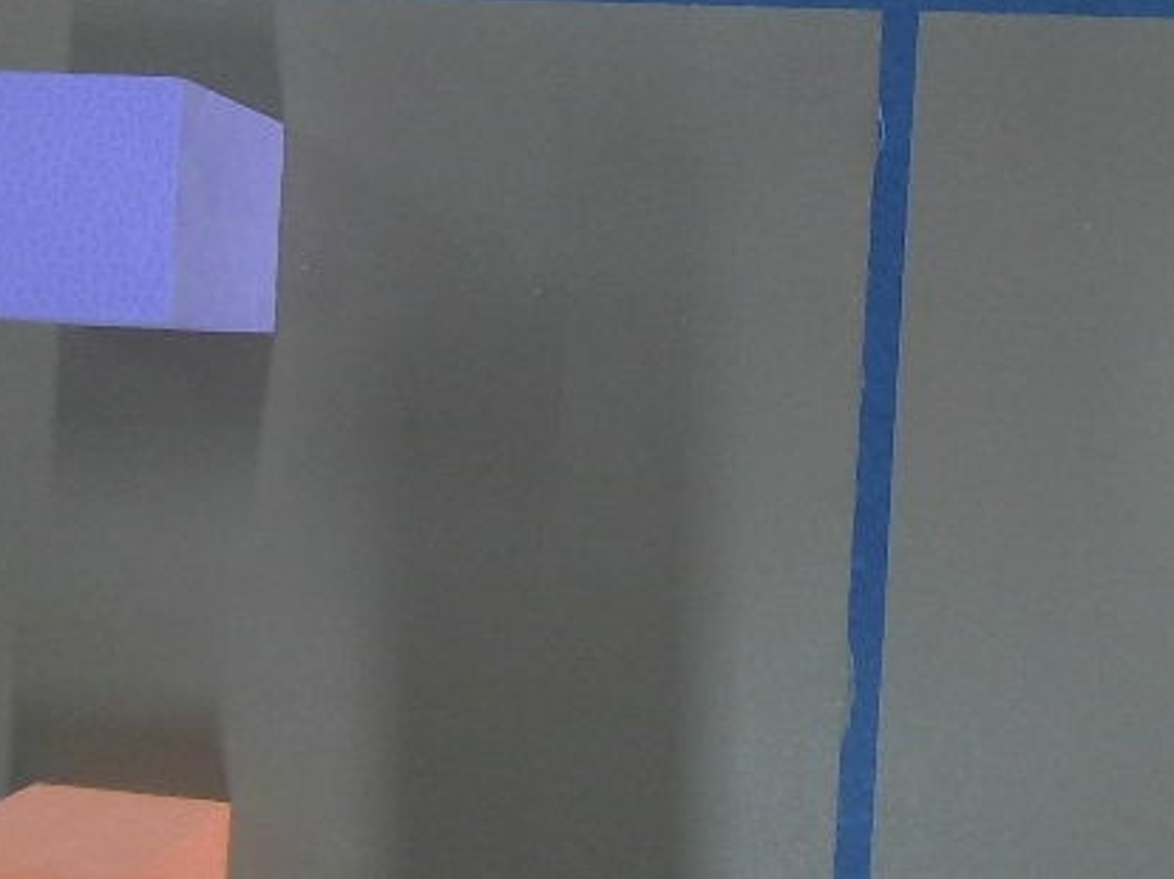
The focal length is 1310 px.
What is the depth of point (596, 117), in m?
0.370
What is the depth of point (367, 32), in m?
0.376
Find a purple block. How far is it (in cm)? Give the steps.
Position in the image: (114, 199)
Edge pixels: (105, 325), (118, 79)
Apparent span = sqrt((118 - 105)^2 + (325 - 79)^2) = 246 px
Real span: about 6.0 cm
Distance from the camera = focal length * real span / apparent span = 1310 * 6.0 / 246 = 32.0 cm
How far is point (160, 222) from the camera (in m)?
0.318
